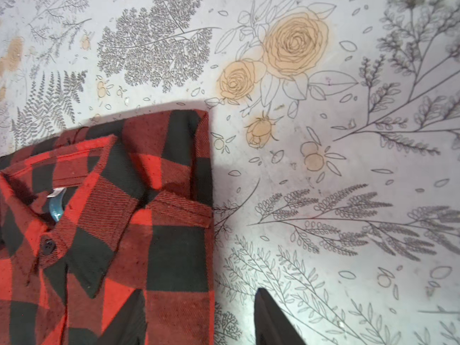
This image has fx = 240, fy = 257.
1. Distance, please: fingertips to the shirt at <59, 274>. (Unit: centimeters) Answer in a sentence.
The shirt at <59, 274> is located 13.9 centimetres from the end effector's fingertips.
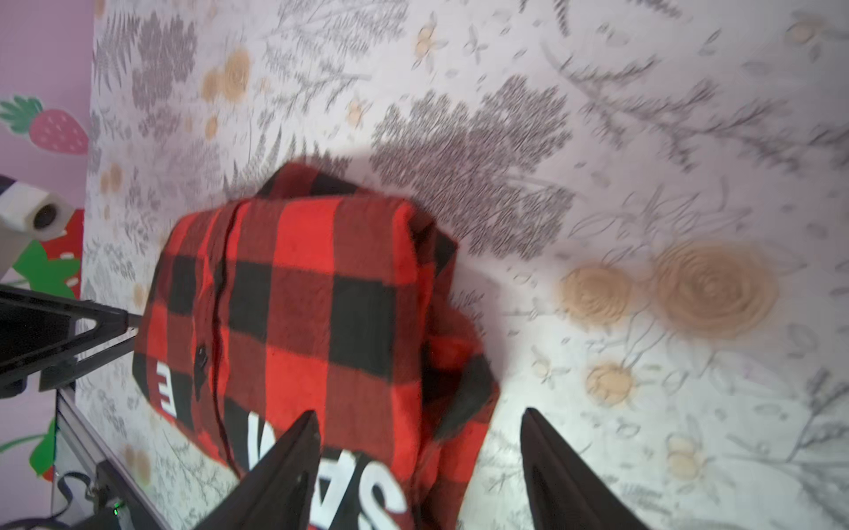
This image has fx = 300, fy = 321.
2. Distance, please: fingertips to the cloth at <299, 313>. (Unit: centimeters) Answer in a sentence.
The cloth at <299, 313> is located 9.0 centimetres from the end effector's fingertips.
